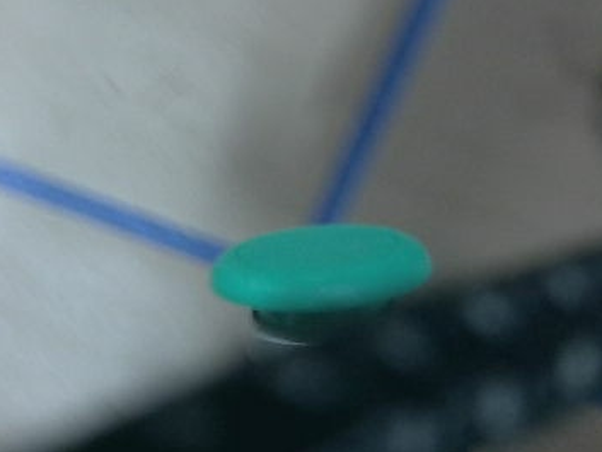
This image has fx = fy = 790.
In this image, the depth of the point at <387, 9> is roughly 266 millimeters.
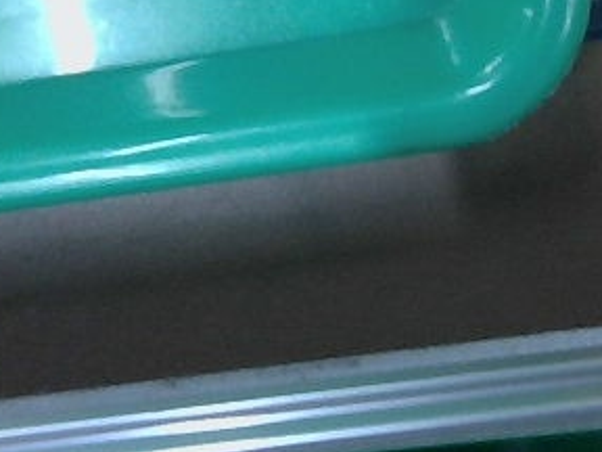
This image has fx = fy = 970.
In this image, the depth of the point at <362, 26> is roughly 193 millimeters.
